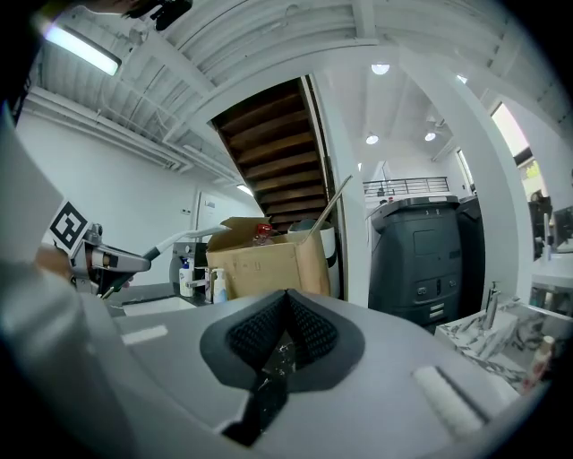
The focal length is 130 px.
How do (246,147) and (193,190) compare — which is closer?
(246,147)

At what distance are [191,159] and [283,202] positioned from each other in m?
1.85

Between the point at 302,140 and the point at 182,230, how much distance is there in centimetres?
257.6

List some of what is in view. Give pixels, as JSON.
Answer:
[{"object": "squeegee", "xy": [171, 240]}]

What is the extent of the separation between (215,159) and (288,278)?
2576 millimetres

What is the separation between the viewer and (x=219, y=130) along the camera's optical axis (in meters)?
1.51

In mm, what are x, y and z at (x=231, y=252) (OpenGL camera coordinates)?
(-236, -113, -542)

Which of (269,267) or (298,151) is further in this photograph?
(298,151)

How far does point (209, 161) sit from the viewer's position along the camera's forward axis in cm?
209.2

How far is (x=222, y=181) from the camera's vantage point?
9.386 ft

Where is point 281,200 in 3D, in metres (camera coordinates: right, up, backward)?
(-0.100, 0.434, -2.303)

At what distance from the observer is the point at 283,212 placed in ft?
8.17

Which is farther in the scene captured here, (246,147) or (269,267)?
(246,147)

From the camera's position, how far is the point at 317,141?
1479 millimetres

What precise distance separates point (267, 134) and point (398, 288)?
1.99 m

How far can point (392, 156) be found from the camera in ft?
13.46

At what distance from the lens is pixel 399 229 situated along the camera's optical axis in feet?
1.98

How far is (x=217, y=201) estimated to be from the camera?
302.9cm
